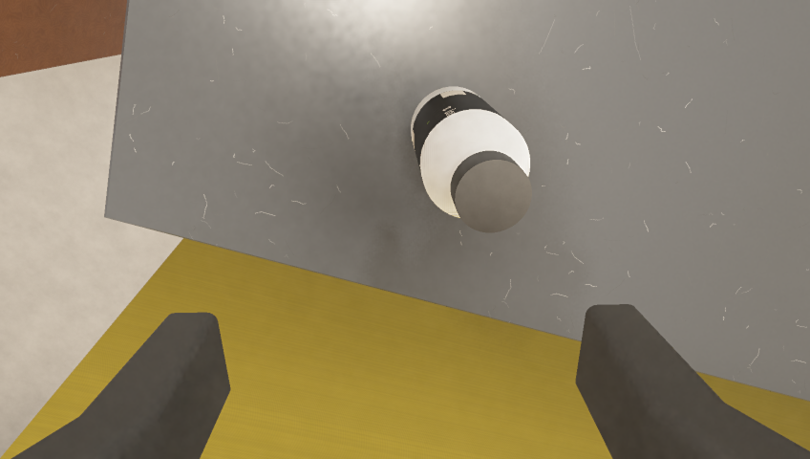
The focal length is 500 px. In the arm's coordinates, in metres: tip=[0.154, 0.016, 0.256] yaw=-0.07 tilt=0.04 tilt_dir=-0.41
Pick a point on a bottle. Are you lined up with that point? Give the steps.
Bottle: at (471, 160)
Where the gripper would land: (385, 121)
Gap right in the image ~ 0.032 m
Gap up in the image ~ 0.007 m (measured parallel to the ground, though from here the point appears below the landing spot)
Image right, in the arm's axes = (cos(yaw), sin(yaw)) = (cos(-0.07), sin(-0.07)) = (0.998, -0.070)
Image up, in the arm's axes = (-sin(yaw), cos(yaw)) = (0.070, 0.998)
Move = gap right * image right + gap up * image up = 0.032 * (0.998, -0.070) + 0.007 * (0.070, 0.998) = (0.032, 0.005) m
Goal = tip + move = (0.154, 0.016) + (0.032, 0.005) = (0.186, 0.021) m
Length of the move = sqrt(0.032**2 + 0.005**2) = 0.032 m
Lined up (within 0.02 m)? 0.032 >= 0.02, so no
